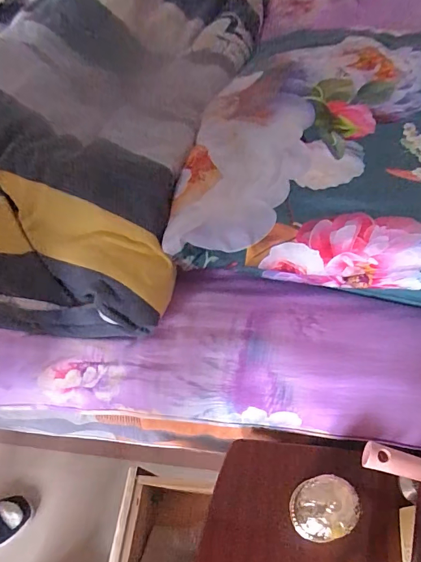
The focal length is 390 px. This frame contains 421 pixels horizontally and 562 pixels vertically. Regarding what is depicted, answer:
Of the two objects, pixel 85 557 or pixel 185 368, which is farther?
pixel 85 557

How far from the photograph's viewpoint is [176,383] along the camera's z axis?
1.565ft

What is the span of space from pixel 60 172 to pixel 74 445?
0.681 meters

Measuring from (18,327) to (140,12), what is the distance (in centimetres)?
55.4

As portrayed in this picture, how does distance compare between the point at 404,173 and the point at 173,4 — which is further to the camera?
the point at 173,4

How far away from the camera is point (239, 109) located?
57.5cm

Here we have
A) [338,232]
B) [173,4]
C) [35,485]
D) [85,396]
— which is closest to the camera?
[338,232]

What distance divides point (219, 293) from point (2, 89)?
35.3 cm

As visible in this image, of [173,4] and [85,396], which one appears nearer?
[85,396]

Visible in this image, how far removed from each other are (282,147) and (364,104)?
133mm

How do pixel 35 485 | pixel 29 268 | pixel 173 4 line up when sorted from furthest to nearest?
pixel 35 485 > pixel 173 4 > pixel 29 268

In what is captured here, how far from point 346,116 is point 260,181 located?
5.77 inches

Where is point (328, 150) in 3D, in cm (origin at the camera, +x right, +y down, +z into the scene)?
(14.8, -15.0, 51.6)

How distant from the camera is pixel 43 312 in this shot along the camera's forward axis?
1.783 feet

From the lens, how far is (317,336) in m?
0.476

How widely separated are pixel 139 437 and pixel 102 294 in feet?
0.768

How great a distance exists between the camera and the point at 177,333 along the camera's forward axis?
20.24 inches

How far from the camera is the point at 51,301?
1.806 ft

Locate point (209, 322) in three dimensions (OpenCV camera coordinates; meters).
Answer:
(0.001, 0.059, 0.518)

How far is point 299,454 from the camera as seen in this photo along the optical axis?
1.395 ft

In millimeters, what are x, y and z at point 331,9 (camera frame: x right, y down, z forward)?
(278, -569, 998)

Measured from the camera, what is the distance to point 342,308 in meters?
0.505

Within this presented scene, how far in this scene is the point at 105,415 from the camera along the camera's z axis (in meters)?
0.527
